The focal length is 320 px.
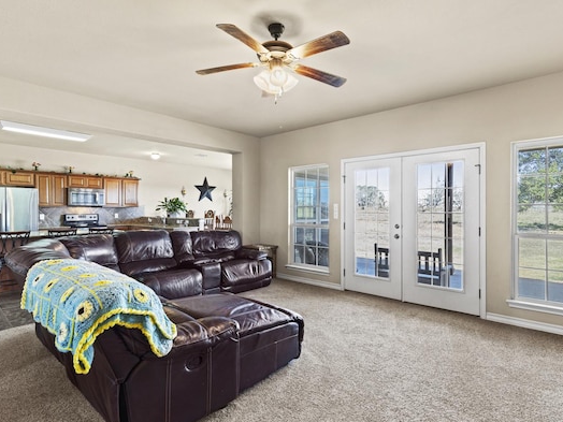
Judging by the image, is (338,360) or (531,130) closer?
(338,360)

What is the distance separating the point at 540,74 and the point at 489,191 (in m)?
1.31

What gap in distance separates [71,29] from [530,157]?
466 centimetres

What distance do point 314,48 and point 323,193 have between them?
3.34 meters

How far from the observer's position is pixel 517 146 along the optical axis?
142 inches

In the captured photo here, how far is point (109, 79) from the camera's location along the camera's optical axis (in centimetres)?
364

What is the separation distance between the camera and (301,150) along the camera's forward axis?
19.0 feet

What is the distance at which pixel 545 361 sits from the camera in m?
2.73

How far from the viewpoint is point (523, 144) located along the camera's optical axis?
3570 millimetres

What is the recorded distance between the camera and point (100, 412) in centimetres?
193

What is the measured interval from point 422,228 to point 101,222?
7914 millimetres

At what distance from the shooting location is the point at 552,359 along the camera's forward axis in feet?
9.07

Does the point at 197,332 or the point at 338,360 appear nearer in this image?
the point at 197,332

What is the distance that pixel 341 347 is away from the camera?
3.00 m

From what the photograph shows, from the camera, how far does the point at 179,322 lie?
207 centimetres

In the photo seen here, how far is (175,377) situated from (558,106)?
4.30 meters

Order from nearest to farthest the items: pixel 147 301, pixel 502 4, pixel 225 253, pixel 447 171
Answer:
pixel 147 301 → pixel 502 4 → pixel 447 171 → pixel 225 253

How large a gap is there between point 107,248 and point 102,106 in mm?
1875

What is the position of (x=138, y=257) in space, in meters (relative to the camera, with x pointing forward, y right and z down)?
(4.52, -1.99, 0.64)

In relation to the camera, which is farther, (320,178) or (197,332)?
(320,178)

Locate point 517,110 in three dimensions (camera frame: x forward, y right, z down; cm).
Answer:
(357, 264, -113)

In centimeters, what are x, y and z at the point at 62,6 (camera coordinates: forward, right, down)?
(235, -157, -147)

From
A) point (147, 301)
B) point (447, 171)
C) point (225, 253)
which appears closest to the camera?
point (147, 301)
